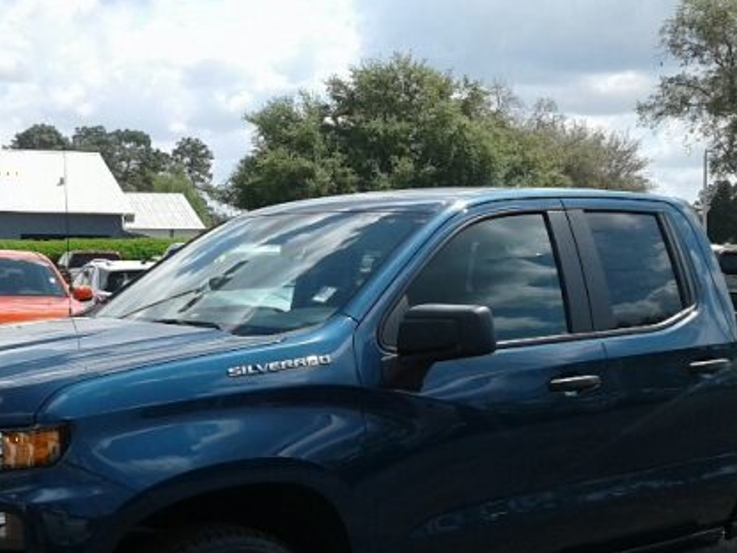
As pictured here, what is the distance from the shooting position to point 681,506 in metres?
5.22

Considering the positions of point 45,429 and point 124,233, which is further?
point 124,233

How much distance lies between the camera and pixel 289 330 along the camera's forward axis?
4411mm

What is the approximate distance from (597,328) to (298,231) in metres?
1.27

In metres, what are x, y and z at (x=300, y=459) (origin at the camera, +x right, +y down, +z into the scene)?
(-0.22, 0.59, 4.05)

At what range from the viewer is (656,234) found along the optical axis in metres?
5.56

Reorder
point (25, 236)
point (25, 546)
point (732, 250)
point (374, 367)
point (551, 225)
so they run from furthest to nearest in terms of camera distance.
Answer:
point (25, 236) > point (732, 250) > point (551, 225) > point (374, 367) > point (25, 546)

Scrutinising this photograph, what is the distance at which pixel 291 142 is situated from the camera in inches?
2089

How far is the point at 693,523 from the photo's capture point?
5.32 metres

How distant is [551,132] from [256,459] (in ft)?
252

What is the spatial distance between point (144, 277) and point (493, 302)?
173 cm

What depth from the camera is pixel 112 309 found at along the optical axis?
17.5ft

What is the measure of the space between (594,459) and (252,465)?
1549 millimetres

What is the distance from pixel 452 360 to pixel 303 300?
588mm

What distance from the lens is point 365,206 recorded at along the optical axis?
5.16 metres

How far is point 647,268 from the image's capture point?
5.44m

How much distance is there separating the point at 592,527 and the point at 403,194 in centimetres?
153

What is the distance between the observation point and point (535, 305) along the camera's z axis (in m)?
4.93

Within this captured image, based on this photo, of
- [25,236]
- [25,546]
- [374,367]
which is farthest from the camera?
[25,236]

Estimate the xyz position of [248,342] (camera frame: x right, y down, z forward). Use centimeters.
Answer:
(-40, 22, 424)

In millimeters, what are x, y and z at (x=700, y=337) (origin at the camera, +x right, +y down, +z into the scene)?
(1406, 260, 5372)

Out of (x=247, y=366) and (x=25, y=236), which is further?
(x=25, y=236)

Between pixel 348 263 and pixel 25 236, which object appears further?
pixel 25 236
